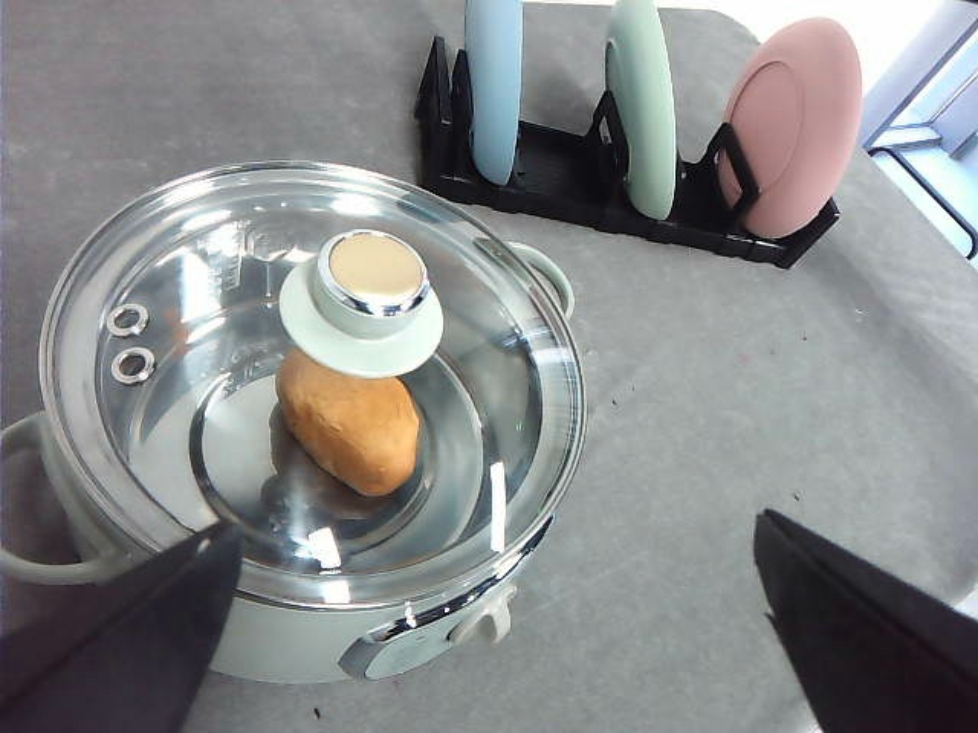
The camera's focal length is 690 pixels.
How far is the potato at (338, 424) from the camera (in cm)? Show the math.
Real size ≈ 7.6 cm
Opposite edges: (280, 407), (417, 447)
Apparent size = √((417 - 280)² + (447 - 407)²) = 143 px
Distance = focal length · real size / apparent size = 690 · 7.6 / 143 = 36.7 cm
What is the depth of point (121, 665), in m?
0.084
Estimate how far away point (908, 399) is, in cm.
69.0
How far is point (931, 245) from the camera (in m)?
0.892
